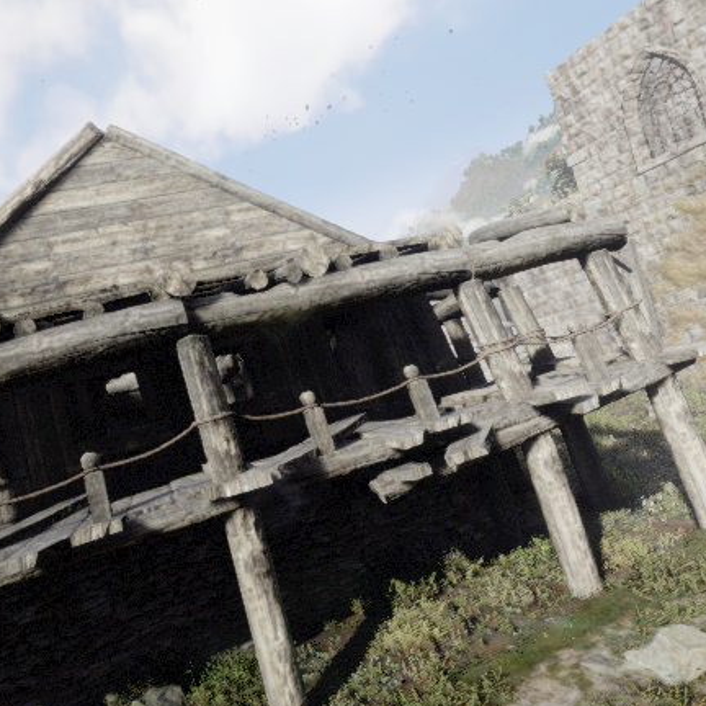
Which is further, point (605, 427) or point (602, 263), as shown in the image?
point (605, 427)

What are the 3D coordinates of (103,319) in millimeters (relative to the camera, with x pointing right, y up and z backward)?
(-2942, 392, -5860)

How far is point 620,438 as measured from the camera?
15.9 meters

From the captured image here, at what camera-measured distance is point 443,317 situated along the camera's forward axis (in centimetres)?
1307

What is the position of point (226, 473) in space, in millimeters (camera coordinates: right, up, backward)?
(-1467, -1380, -5768)

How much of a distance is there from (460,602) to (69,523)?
5.69 m

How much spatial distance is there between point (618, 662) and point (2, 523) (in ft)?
25.1

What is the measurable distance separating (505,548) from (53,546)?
752cm

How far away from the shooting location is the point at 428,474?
643 centimetres

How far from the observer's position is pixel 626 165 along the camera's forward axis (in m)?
18.0

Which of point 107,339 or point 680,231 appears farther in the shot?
point 680,231

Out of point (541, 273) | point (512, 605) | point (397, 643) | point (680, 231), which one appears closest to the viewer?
point (397, 643)

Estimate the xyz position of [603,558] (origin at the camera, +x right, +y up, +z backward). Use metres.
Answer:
(3.56, -2.99, -7.89)

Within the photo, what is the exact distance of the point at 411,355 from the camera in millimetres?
9713

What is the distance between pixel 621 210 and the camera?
60.2 ft

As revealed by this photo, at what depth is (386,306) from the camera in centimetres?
975

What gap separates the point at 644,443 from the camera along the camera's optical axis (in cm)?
1463

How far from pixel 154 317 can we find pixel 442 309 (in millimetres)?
8276

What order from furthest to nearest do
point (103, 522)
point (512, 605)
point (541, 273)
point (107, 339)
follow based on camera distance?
point (541, 273) > point (512, 605) > point (107, 339) > point (103, 522)

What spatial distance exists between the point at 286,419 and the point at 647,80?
70.5ft

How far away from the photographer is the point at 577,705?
486cm

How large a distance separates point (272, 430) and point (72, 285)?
4050mm

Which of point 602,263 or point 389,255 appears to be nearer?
point 389,255
